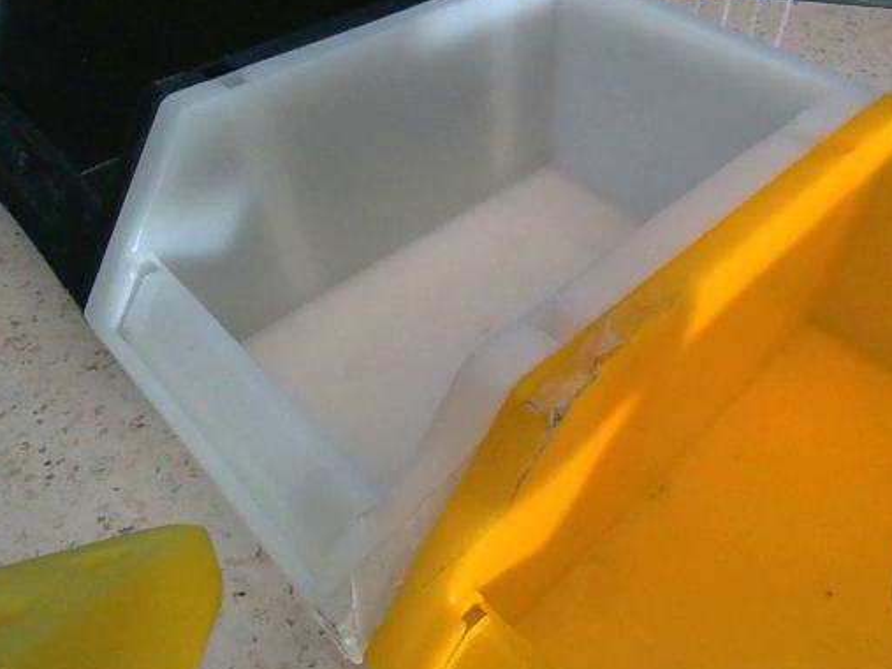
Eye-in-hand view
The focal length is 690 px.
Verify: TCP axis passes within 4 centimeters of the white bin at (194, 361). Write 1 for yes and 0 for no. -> 0
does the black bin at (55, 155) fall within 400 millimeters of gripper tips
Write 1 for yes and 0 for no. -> 1
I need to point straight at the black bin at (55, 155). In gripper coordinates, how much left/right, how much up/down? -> Left: 150 millimeters / up: 23 millimeters
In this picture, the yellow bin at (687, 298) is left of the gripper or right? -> Right
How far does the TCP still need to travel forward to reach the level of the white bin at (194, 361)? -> 68 millimeters
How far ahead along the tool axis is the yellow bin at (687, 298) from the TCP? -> 50 millimeters
